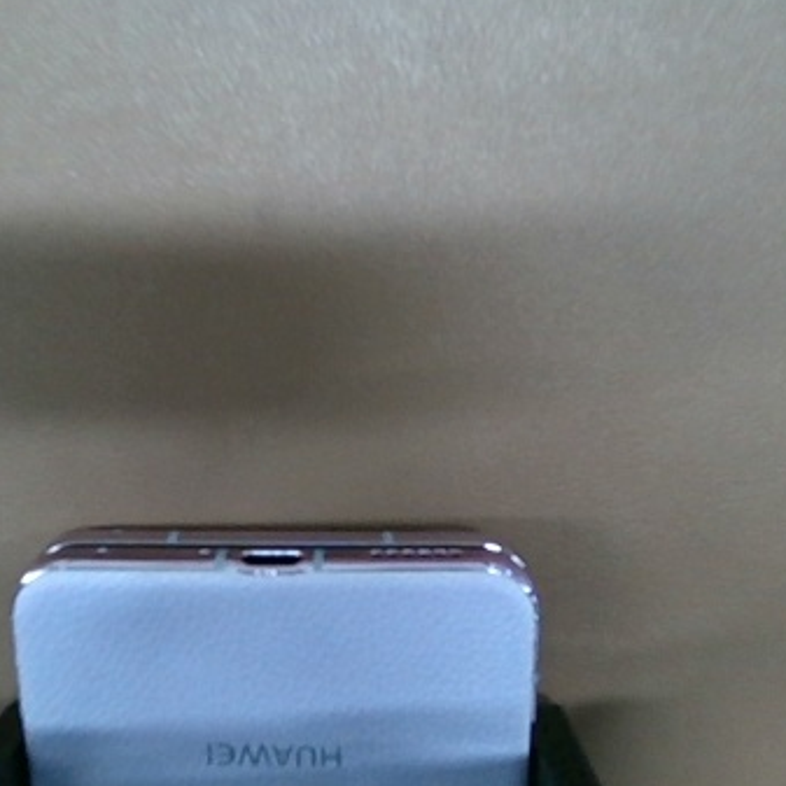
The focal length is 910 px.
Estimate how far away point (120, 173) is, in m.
0.122
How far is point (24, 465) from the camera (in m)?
0.132
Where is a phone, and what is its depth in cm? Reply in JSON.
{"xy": [278, 719], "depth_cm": 12.9}
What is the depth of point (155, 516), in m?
0.135
